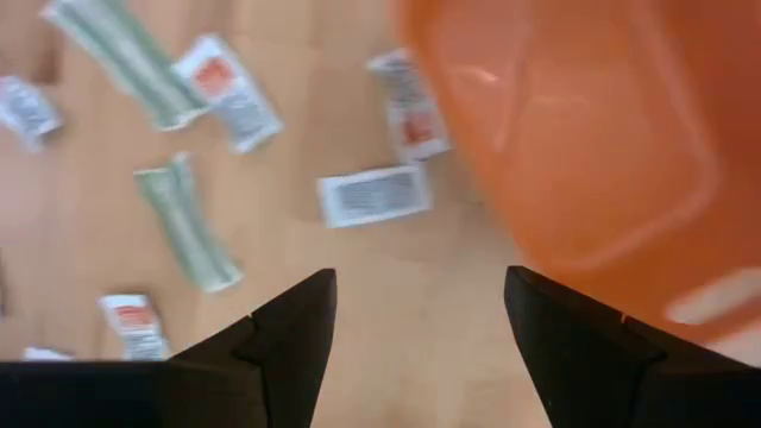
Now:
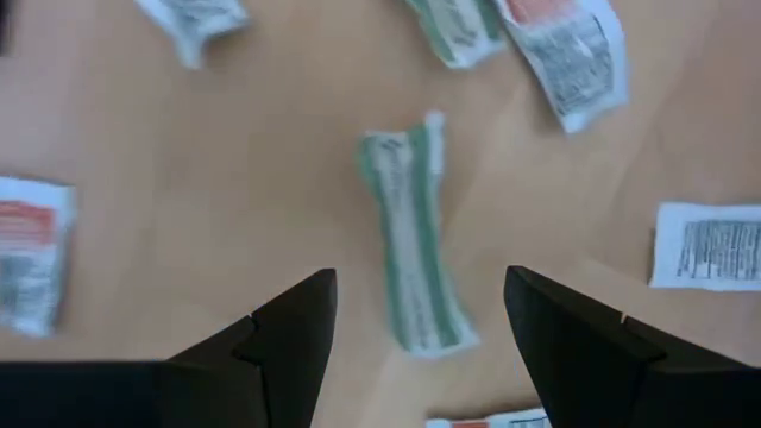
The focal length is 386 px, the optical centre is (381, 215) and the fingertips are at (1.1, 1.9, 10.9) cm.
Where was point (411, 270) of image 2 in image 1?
[191, 243]
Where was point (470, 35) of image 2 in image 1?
[181, 109]
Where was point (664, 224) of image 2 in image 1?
[322, 190]
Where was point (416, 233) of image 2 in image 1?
[187, 221]
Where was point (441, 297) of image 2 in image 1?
[214, 256]
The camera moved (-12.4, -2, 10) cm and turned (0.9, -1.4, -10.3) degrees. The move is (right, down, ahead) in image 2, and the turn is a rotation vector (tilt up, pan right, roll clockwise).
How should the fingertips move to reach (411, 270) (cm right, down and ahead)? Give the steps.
In image 1: (191, 243)
Lens distortion: small
With the camera's turn undone = (191, 243) rotated by (-0.9, 1.4, 10.3) degrees = (200, 215)
Disparity in x = 200 - 411 = -211 px
Pixels from centre = 200 - 381 = -181 px
Depth = (focal length * move right - pixels from centre * move ahead) / disparity = (386 * (-12.4) - (-181) * 10) / (-211) = (-4786.4 - (-1810)) / (-211) = -2976.4 / (-211) = 14.1 cm
Right of the camera = (x - centre x) * depth / focal length = (411 - 381) * 14.1 / 386 = 1.1 cm
Down from the camera = (y - centre y) * depth / focal length = (270 - 215) * 14.1 / 386 = 2.0 cm
Offset = (right, down, depth) - fingertips = (1.1, 2.0, 14.1) - (1.1, 1.9, 10.9) = (0.0, 0.1, 3.2) cm
Would closing now pinch that exact spot? no
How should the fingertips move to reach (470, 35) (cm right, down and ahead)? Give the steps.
In image 1: (181, 109)
Lens distortion: small
With the camera's turn undone = (181, 109) rotated by (-0.9, 1.4, 10.3) degrees = (215, 84)
Disparity in x = 215 - 470 = -255 px
Pixels from centre = 215 - 381 = -166 px
Depth = (focal length * move right - pixels from centre * move ahead) / disparity = (386 * (-12.4) - (-166) * 10) / (-255) = (-4786.4 - (-1660)) / (-255) = -3126.4 / (-255) = 12.3 cm
Right of the camera = (x - centre x) * depth / focal length = (470 - 381) * 12.3 / 386 = 2.8 cm
Down from the camera = (y - centre y) * depth / focal length = (35 - 215) * 12.3 / 386 = -5.7 cm
Offset = (right, down, depth) - fingertips = (2.8, -5.7, 12.3) - (1.1, 1.9, 10.9) = (1.7, -7.6, 1.4) cm
Would closing now pinch that exact spot? no
